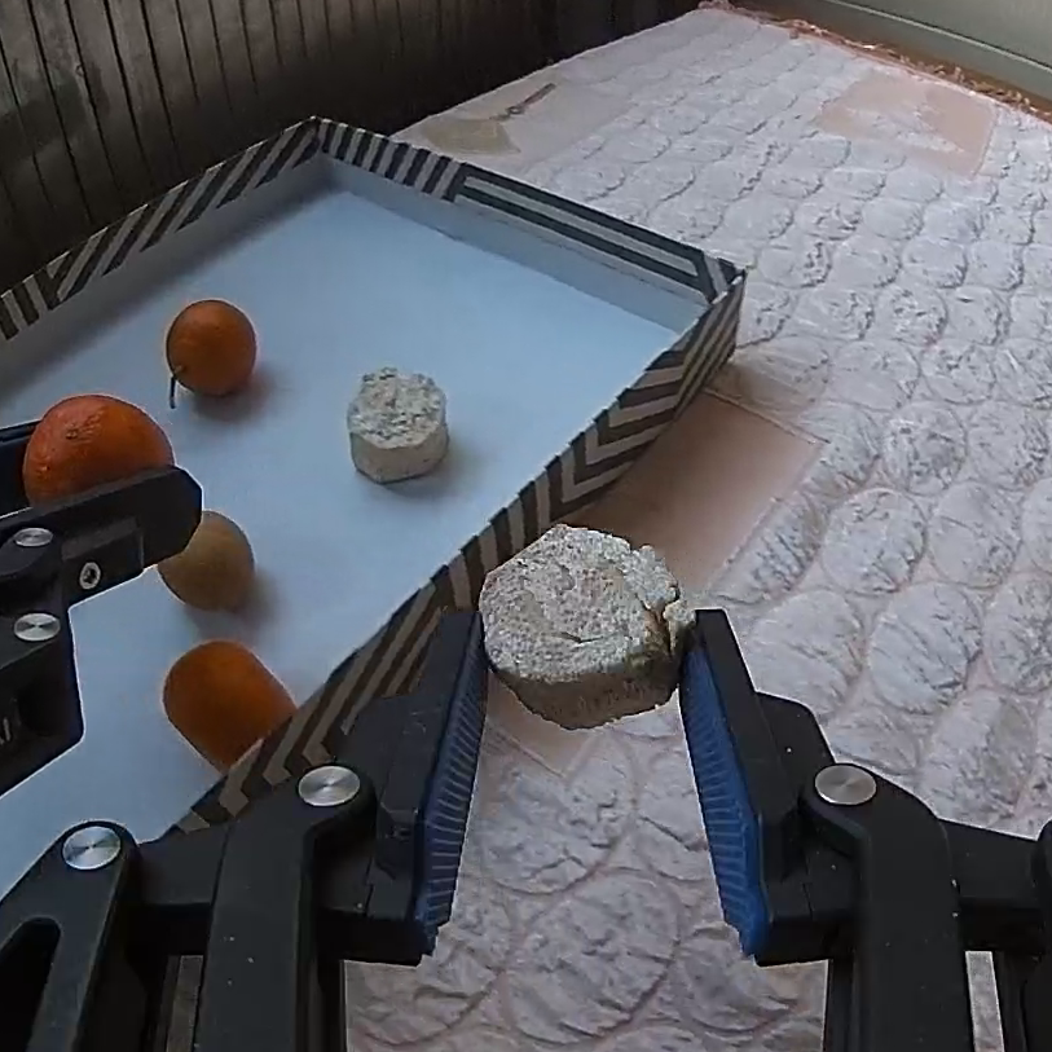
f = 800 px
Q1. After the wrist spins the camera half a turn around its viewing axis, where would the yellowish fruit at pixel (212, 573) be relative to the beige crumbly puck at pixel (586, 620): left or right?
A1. right

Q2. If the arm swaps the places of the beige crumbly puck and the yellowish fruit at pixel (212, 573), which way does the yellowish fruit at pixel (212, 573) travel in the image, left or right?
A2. right

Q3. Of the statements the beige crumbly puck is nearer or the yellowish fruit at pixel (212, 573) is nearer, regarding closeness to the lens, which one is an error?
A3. the yellowish fruit is nearer

